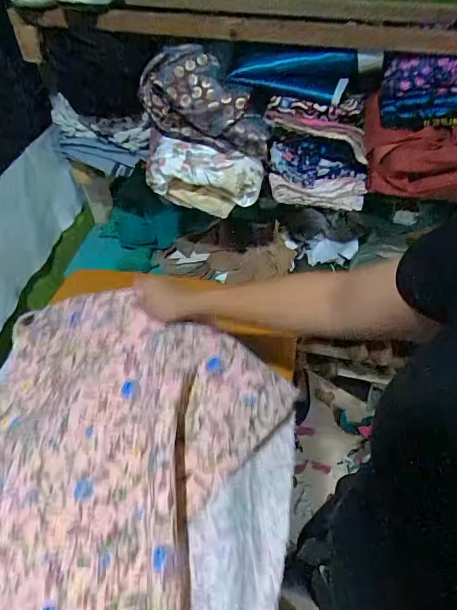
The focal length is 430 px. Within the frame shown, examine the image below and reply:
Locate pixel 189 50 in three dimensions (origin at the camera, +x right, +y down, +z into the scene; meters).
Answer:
(-0.063, -0.410, 0.696)

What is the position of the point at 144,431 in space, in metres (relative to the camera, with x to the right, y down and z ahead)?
(-0.108, 0.163, 0.549)

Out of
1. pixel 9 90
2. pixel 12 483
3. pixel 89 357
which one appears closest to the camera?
pixel 12 483

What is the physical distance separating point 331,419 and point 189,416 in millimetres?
961

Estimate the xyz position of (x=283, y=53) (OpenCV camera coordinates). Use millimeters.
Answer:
(89, -402, 693)

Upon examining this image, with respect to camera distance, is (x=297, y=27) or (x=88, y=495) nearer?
(x=88, y=495)

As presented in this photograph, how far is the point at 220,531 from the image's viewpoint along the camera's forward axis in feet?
1.606

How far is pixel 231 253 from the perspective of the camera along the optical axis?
1.030m

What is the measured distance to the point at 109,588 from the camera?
0.464m

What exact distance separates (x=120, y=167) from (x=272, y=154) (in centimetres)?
31.0

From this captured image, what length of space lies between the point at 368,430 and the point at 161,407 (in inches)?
40.96

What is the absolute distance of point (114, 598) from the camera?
45.8 cm

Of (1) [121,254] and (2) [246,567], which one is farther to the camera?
(1) [121,254]

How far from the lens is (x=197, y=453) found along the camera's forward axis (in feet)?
1.792

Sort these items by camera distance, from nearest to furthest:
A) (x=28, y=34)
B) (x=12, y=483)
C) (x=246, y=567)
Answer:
(x=246, y=567) → (x=12, y=483) → (x=28, y=34)

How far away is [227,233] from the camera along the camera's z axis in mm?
1082

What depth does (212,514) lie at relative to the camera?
49.7cm

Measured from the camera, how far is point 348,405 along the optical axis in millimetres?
1440

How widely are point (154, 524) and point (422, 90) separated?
2.345ft

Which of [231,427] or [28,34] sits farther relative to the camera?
[28,34]

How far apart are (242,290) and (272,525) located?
0.297m

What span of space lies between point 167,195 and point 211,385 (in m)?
0.399

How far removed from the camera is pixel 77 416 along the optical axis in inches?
22.38
